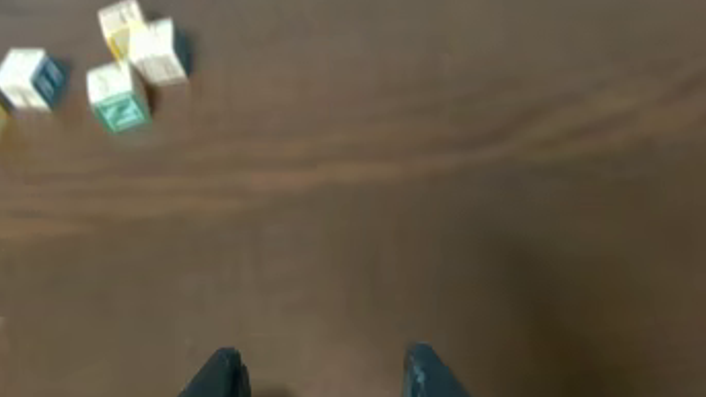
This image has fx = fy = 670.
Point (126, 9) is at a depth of 0.456 meters.
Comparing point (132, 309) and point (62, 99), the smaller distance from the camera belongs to point (132, 309).
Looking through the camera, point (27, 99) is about 0.446 meters away.
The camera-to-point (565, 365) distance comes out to 0.313 meters.
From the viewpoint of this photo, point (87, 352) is 0.351 meters away.
